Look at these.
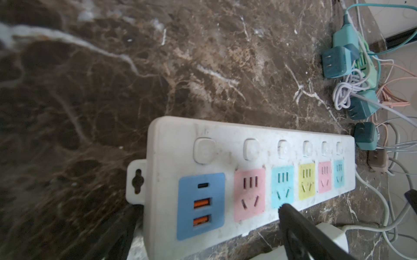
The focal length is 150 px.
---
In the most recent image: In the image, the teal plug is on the right.
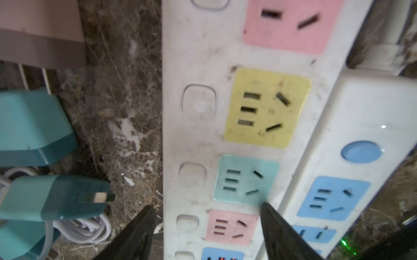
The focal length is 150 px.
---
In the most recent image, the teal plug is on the left.
